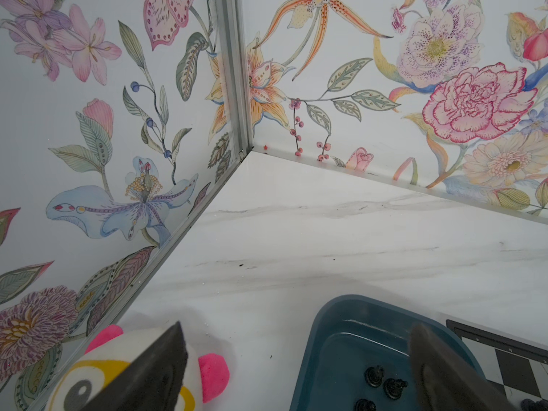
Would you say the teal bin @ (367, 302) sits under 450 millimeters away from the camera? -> Yes.
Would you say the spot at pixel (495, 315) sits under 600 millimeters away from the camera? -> Yes.
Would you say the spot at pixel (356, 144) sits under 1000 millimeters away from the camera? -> Yes.
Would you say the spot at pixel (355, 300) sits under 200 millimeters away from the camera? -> No.
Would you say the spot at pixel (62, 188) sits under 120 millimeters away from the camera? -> No.
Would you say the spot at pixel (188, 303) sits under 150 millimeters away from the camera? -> No.
